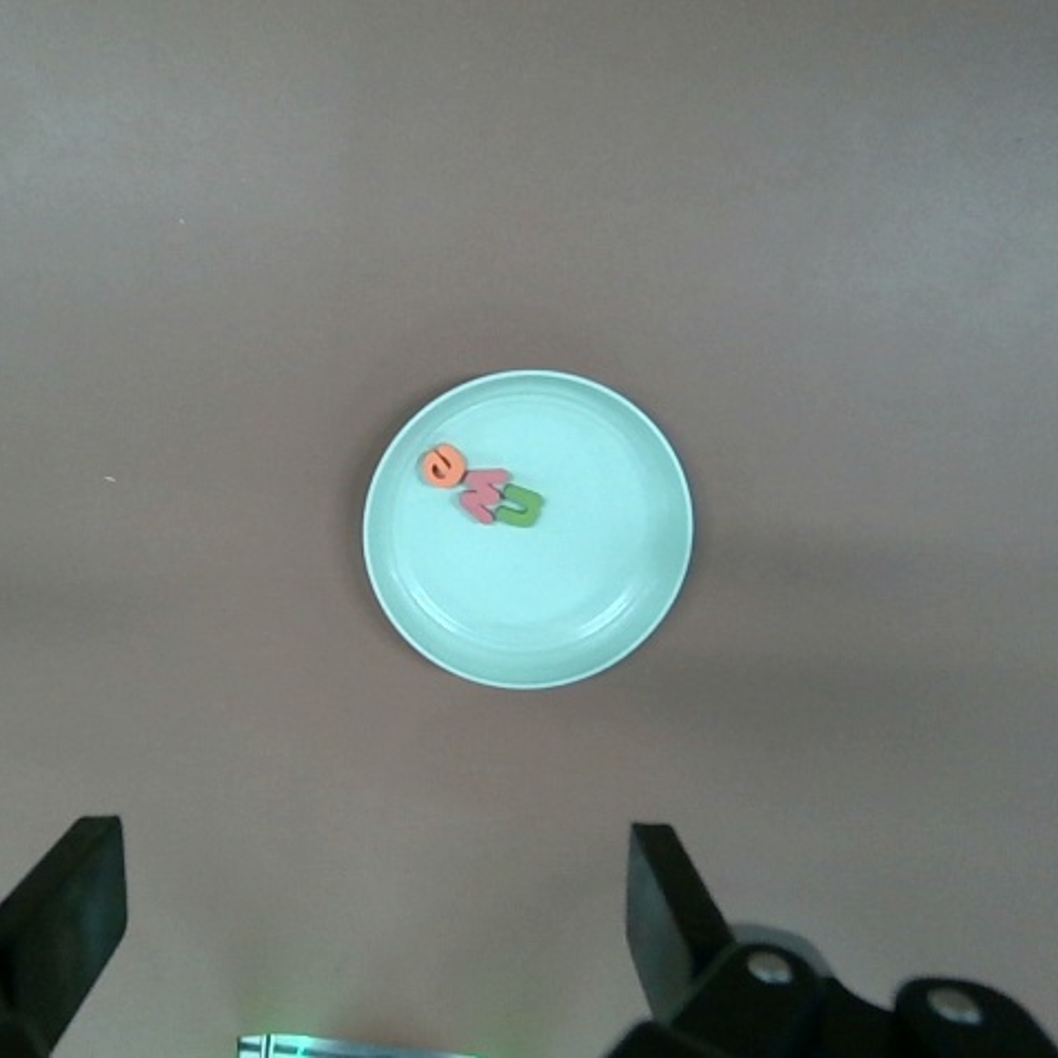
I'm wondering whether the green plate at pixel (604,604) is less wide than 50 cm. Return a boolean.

true

